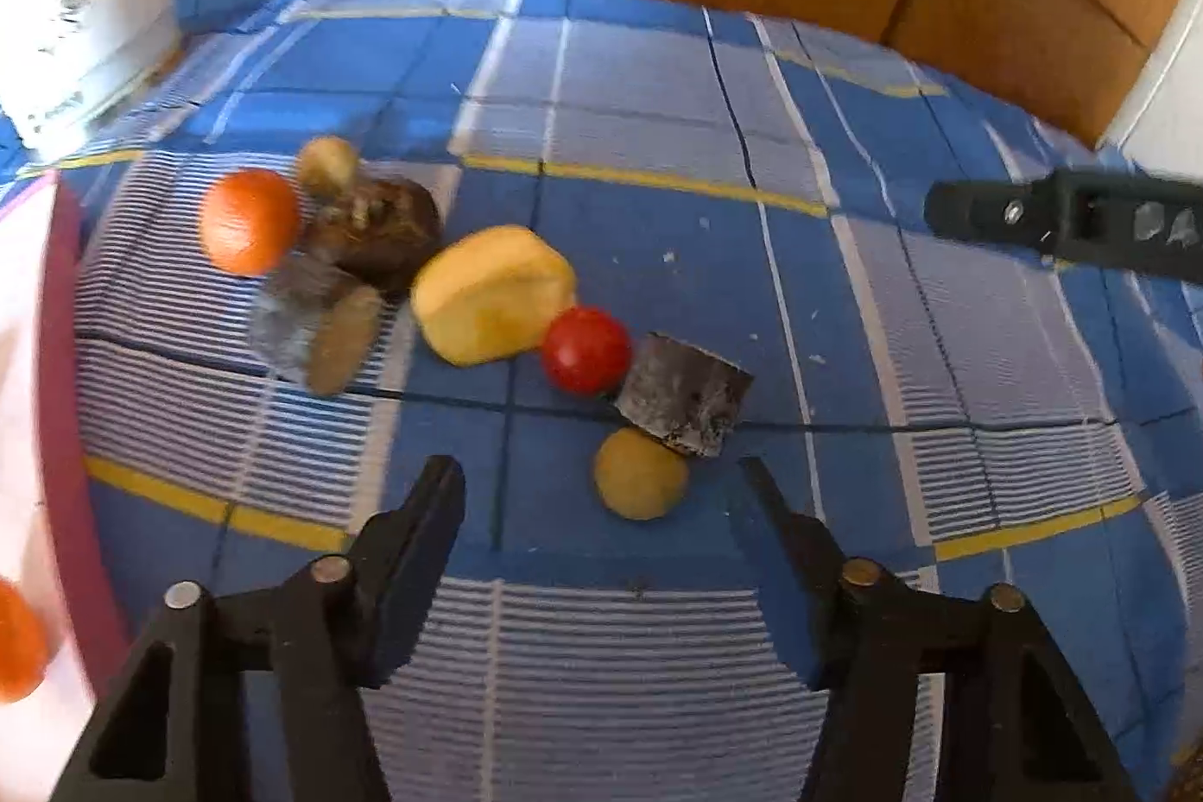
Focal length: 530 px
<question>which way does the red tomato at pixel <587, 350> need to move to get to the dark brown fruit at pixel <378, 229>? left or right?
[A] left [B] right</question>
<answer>[A] left</answer>
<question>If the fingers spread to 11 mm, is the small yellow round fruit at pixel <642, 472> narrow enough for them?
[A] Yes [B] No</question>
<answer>[B] No</answer>
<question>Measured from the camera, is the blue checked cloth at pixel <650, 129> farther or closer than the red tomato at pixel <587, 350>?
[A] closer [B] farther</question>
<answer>[B] farther</answer>
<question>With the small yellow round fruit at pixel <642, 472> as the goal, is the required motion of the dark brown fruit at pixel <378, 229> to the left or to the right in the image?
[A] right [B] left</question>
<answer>[A] right</answer>
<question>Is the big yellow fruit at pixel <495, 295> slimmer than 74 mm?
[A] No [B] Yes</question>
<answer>[B] Yes</answer>
